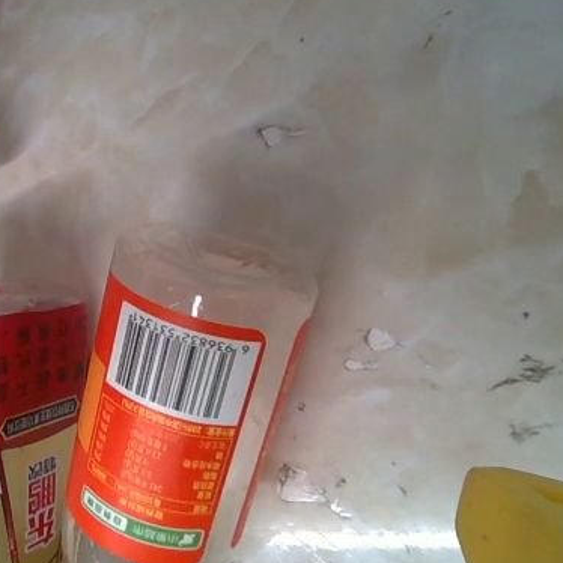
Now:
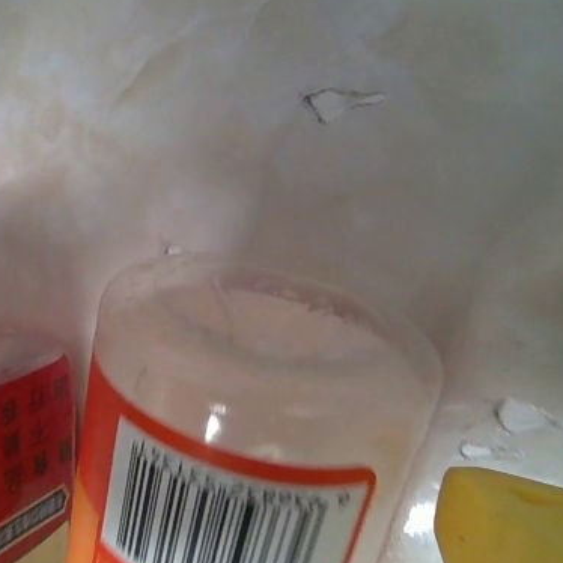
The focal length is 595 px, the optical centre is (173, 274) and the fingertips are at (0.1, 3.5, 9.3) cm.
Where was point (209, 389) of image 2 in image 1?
[174, 283]
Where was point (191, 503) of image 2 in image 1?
[160, 347]
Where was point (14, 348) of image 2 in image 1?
[47, 293]
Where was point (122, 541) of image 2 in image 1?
[119, 377]
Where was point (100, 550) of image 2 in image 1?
[105, 387]
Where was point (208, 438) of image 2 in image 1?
[172, 307]
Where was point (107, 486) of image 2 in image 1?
[113, 345]
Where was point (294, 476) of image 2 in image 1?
[218, 331]
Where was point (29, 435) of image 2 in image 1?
[55, 352]
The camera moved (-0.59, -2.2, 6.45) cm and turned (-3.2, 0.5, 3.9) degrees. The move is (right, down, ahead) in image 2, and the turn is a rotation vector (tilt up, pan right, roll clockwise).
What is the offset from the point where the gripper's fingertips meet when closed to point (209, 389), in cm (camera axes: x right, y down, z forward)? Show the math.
Match in image 1: (174, 283)
Lens distortion: small
Corrected for the turn = (174, 283) rotated by (3.2, -0.5, -3.9) degrees = (168, 250)
Disparity in y = 250 - 389 = -139 px
Pixels from centre = 250 - 274 = -24 px
Depth = (focal length * move down - pixels from centre * move ahead) / disparity = (595 * (-2.2) - (-24) * 6.45) / (-139) = (-1309 - (-154.8)) / (-139) = -1154.2 / (-139) = 8.3 cm
Right of the camera = (x - centre x) * depth / focal length = (209 - 173) * 8.3 / 595 = 0.5 cm
Down from the camera = (y - centre y) * depth / focal length = (389 - 274) * 8.3 / 595 = 1.6 cm
From the fingertips = (right, down, depth) - fingertips = (0.5, 1.6, 8.3) - (0.1, 3.5, 9.3) = (0.4, -1.9, -1.0) cm
If I closed now, would that point be between the fingertips? no
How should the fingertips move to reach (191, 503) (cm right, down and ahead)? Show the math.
Match in image 1: (160, 347)
Lens distortion: small
Corrected for the turn = (160, 347) rotated by (3.2, -0.5, -3.9) degrees = (159, 314)
Disparity in y = 314 - 503 = -189 px
Pixels from centre = 314 - 274 = 40 px
Depth = (focal length * move down - pixels from centre * move ahead) / disparity = (595 * (-2.2) - 40 * 6.45) / (-189) = (-1309 - 258) / (-189) = -1567 / (-189) = 8.3 cm
Right of the camera = (x - centre x) * depth / focal length = (191 - 173) * 8.3 / 595 = 0.3 cm
Down from the camera = (y - centre y) * depth / focal length = (503 - 274) * 8.3 / 595 = 3.2 cm
From the fingertips = (right, down, depth) - fingertips = (0.3, 3.2, 8.3) - (0.1, 3.5, 9.3) = (0.2, -0.3, -1.0) cm
If I closed now, would that point be between the fingertips? yes
